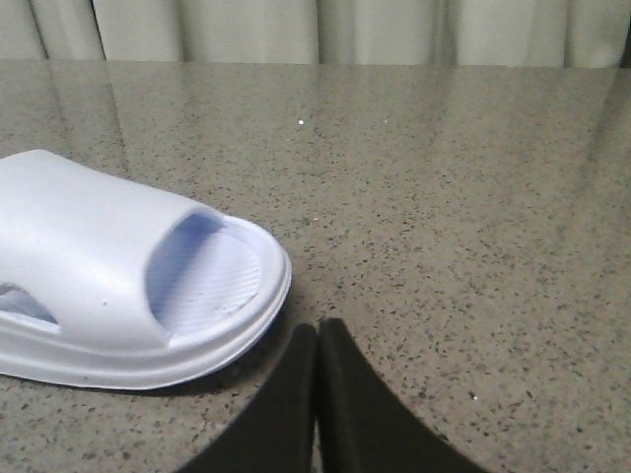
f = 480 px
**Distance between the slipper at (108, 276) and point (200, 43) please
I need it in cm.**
50.4 cm

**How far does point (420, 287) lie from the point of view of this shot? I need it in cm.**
22.6 cm

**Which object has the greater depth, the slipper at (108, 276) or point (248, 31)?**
point (248, 31)

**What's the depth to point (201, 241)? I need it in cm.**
22.1 cm

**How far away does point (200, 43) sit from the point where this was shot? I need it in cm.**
59.9 cm

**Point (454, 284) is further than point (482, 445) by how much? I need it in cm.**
7.0 cm

